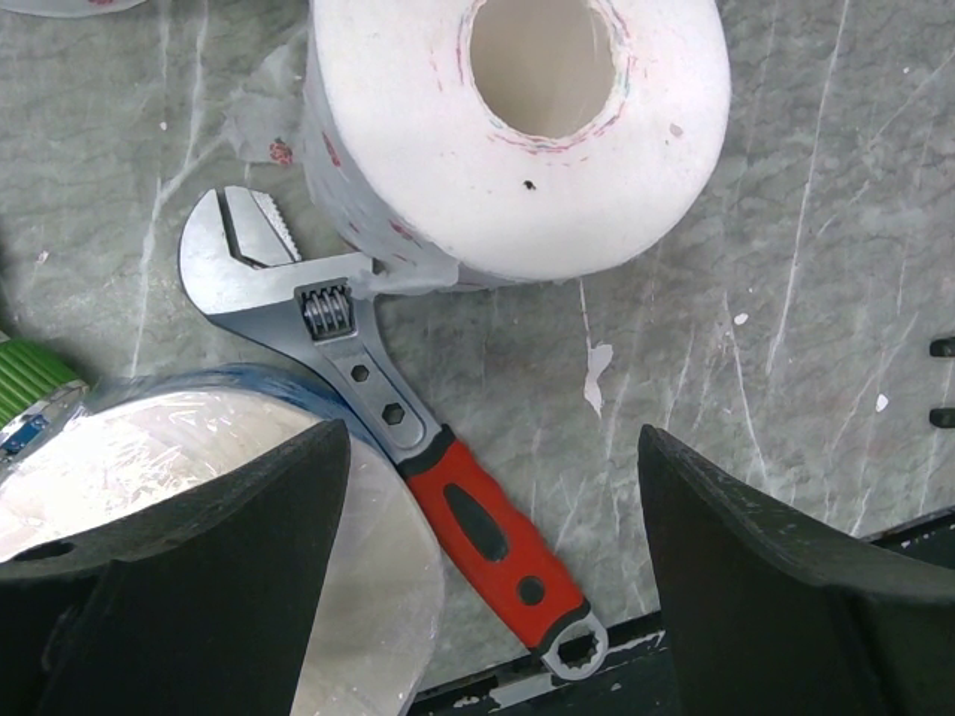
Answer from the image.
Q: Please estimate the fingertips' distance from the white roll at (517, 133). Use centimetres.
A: 7.4
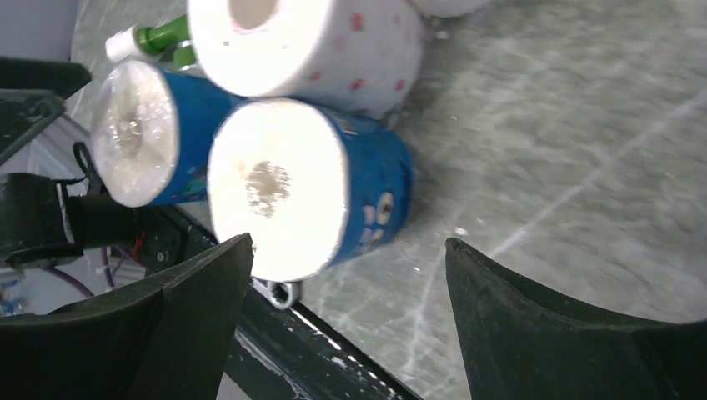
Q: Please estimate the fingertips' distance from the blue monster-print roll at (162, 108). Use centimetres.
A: 19.2
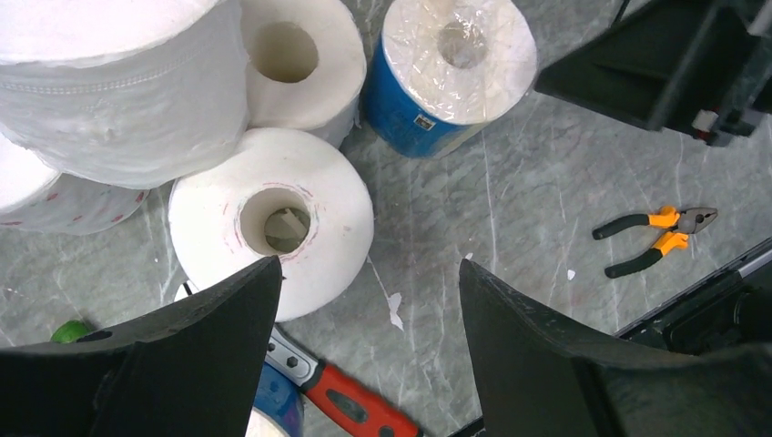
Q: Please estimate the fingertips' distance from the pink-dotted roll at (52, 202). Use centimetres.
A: 19.4
